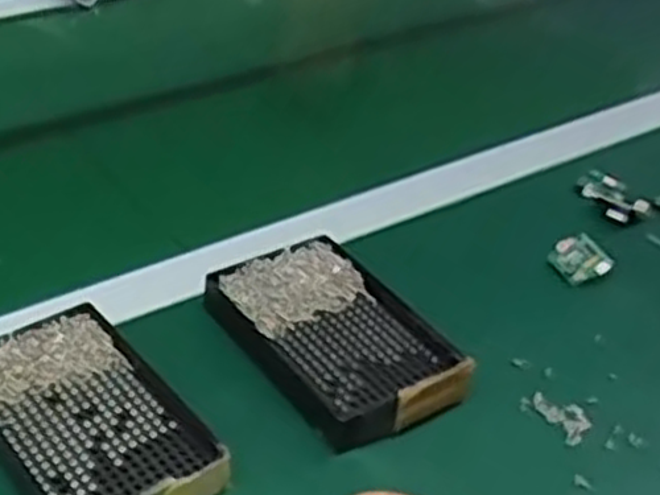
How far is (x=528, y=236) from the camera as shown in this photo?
65.6 centimetres

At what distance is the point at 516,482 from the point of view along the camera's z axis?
18.96 inches

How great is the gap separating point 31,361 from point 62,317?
0.035 metres

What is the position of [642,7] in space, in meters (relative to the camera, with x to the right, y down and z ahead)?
(0.372, -0.286, 1.227)

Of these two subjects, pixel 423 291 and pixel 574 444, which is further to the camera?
pixel 423 291

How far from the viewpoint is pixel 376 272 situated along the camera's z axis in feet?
1.892

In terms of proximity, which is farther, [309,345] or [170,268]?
[170,268]

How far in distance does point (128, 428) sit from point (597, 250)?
0.330 meters

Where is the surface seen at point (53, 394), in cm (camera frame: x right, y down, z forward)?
(-14.3, 7.5, 47.3)

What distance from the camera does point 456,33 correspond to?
1.026 meters

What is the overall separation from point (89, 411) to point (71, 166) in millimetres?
250

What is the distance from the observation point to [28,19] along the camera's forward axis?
0.927 m

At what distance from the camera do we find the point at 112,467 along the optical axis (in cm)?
44.2

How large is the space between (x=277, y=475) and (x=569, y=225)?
0.988 feet

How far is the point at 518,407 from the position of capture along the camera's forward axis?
20.76 inches

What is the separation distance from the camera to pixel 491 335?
1.853ft

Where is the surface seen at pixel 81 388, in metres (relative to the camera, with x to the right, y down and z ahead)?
(-0.130, 0.073, 0.479)

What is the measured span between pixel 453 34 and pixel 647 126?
0.264 meters

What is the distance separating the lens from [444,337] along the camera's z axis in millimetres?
541

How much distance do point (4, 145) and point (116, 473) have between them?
313mm
